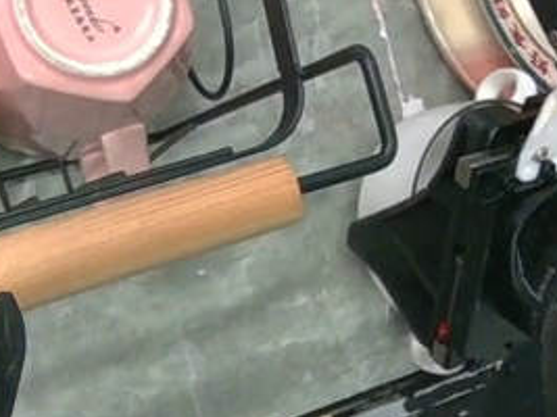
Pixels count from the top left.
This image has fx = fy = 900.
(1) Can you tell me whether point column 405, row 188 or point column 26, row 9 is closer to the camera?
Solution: Point column 26, row 9
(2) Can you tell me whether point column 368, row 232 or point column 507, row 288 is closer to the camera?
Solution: Point column 507, row 288
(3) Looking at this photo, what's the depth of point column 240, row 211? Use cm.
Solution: 22.0 cm
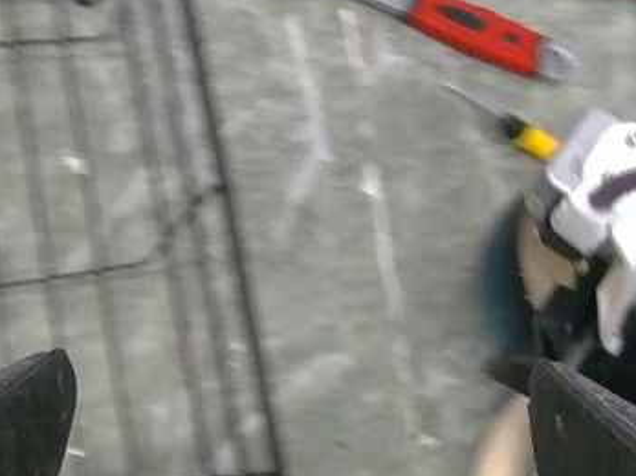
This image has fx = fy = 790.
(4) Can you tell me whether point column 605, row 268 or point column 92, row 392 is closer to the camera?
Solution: Point column 605, row 268
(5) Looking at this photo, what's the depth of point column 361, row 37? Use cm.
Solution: 53.6 cm
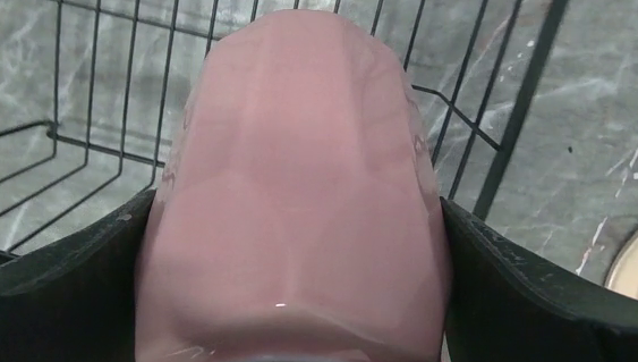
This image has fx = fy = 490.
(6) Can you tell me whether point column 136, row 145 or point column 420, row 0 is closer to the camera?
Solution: Point column 420, row 0
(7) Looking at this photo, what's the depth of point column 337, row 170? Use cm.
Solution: 10.2 cm
